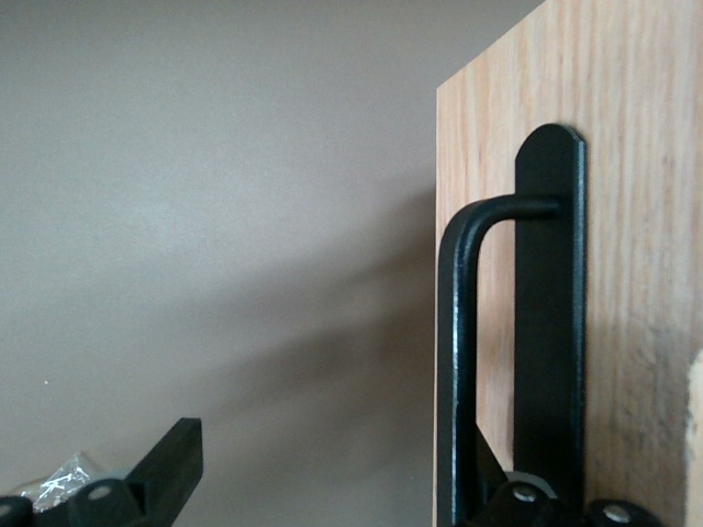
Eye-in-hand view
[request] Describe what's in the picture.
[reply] A black pull handle with a rounded backplate is mounted on a light panel at the right, with a plain grey surface behind it, black gripper parts along the bottom edge and a bit of clear crinkled plastic at the lower left.
[request] Estimate the real-world distance between the spot at [598, 458] and the handle bar @ [456, 329]. Answer in centimeters.
[reply] roughly 5.6 cm
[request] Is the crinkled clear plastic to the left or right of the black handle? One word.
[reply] Left
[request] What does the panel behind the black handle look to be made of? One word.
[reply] Wood
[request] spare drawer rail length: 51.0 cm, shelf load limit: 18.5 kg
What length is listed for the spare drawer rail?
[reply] The spare drawer rail is listed as 51.0 cm long.
[request] Quick one: the handle bar @ [456, 329] or the spot at [377, 231], which is farther out from the camera?
[reply] the spot at [377, 231]
[request] What is the depth value of the spot at [525, 373] (centimeters)?
[reply] roughly 14.2 cm
